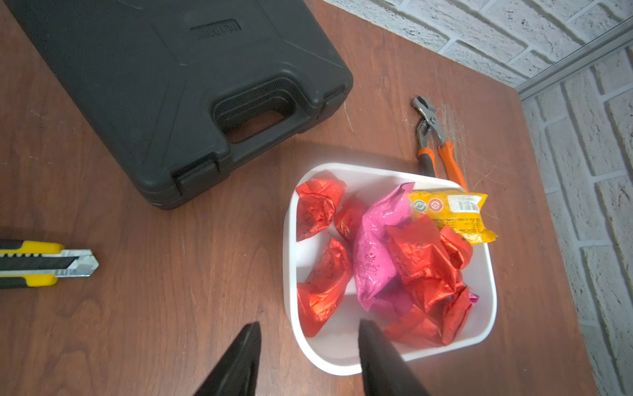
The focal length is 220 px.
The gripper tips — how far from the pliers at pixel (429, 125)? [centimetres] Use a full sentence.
The Euclidean distance from the gripper fingertips to the pliers at pixel (429, 125) is 38.7 cm.
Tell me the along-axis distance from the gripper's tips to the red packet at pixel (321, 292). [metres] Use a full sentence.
Measured along the approach axis, the fingertips are short of the red packet at pixel (321, 292) by 0.087 m.
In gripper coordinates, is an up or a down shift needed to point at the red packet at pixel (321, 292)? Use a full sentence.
In the gripper's frame, pointing straight at the red packet at pixel (321, 292) requires the gripper to move down.
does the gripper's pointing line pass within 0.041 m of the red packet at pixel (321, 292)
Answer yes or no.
no
